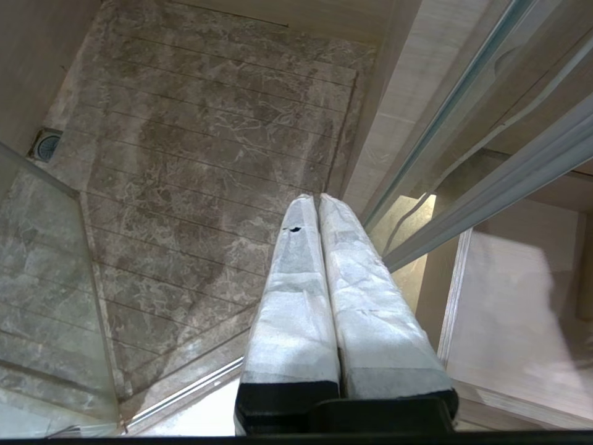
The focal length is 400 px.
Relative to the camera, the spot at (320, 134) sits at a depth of 1039 millimeters.
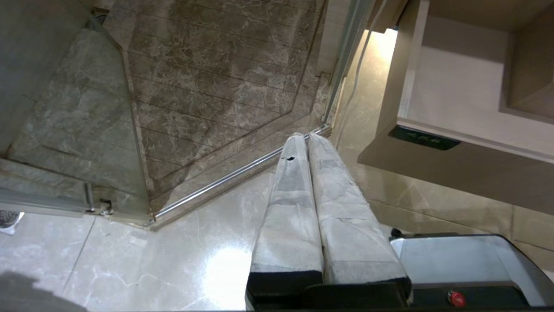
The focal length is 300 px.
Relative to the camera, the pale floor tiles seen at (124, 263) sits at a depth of 779 millimeters.
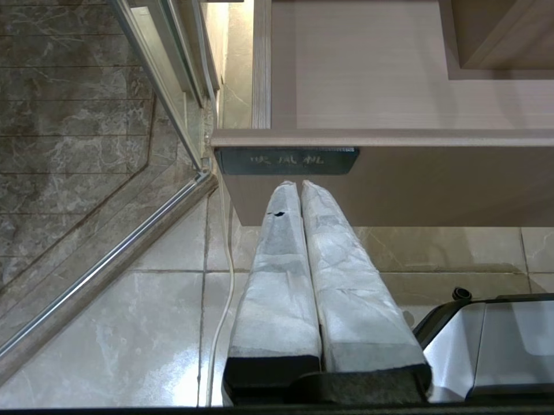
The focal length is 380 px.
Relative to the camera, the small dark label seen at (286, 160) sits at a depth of 258 millimeters.
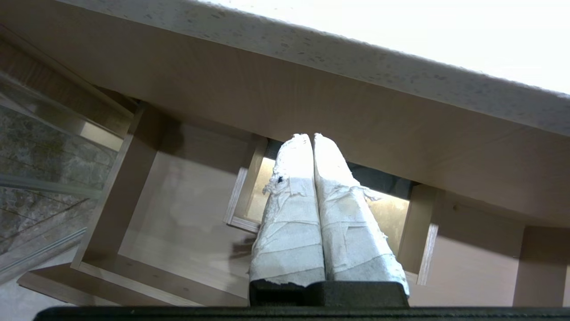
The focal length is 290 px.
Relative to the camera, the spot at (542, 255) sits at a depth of 604 millimeters.
